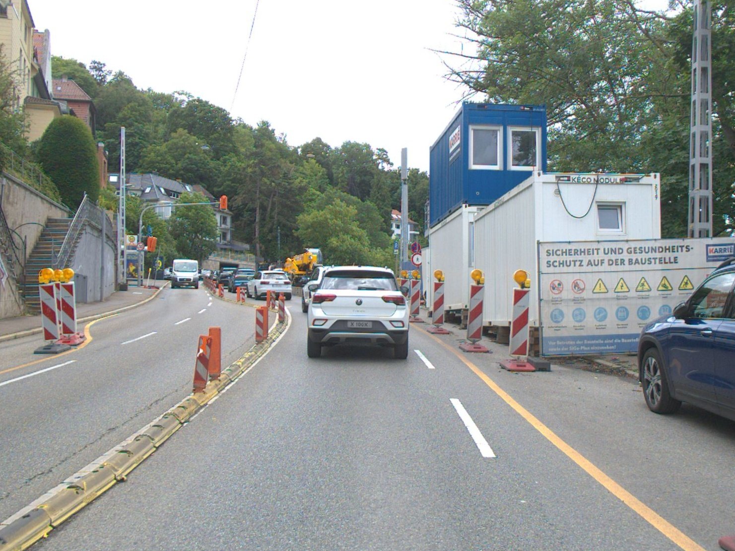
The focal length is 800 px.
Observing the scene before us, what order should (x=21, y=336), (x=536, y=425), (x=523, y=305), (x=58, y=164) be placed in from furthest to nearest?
(x=58, y=164), (x=21, y=336), (x=523, y=305), (x=536, y=425)

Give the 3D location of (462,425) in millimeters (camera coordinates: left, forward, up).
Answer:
(-965, 8095, -1440)

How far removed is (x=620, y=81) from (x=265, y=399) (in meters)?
17.8

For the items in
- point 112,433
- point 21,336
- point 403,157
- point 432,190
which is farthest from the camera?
point 403,157

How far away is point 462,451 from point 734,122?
14.6 metres

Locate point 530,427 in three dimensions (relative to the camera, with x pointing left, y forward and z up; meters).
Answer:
(-1.63, 7.97, -1.45)

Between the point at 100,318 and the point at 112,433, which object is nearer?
the point at 112,433

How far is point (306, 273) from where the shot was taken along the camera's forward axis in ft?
178

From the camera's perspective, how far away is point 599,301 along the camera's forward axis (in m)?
13.0

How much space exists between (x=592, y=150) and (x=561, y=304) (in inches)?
534

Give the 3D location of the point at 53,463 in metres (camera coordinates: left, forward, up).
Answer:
(2.47, 6.38, -1.42)

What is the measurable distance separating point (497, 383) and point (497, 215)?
7.93 metres

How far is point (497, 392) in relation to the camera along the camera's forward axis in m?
10.4

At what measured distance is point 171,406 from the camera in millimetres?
9067

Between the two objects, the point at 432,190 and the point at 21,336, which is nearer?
the point at 21,336

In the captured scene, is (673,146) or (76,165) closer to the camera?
(673,146)

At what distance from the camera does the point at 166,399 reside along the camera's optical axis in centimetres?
938

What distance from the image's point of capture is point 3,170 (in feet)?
85.3

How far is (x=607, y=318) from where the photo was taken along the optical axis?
13042mm

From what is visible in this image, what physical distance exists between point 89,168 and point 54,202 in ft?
14.0

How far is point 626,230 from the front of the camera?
49.7 feet

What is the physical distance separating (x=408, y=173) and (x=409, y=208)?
216 centimetres

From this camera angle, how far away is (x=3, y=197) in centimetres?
2648
